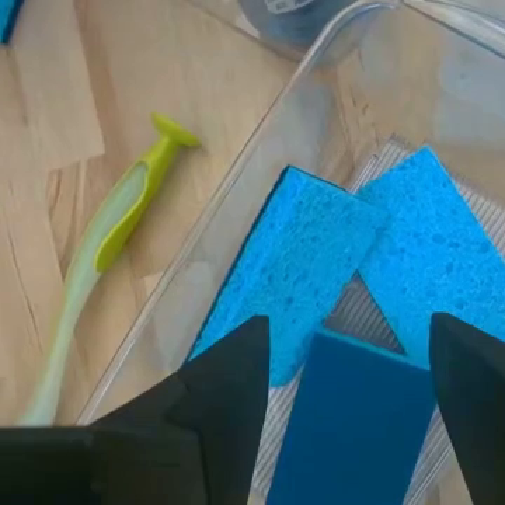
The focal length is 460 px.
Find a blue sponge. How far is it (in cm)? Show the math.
Position in the image: (434, 268)
Endpoints: (380, 306), (487, 237)
Size in the image = √((487 - 380)² + (306 - 237)²) = 127 px
True size ≈ 6.0 cm
Distance from the camera = focal length · true size / size in the image = 460 · 6.0 / 127 = 21.7 cm
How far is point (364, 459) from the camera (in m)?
0.217
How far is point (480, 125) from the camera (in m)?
0.238
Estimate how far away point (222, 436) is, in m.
0.066
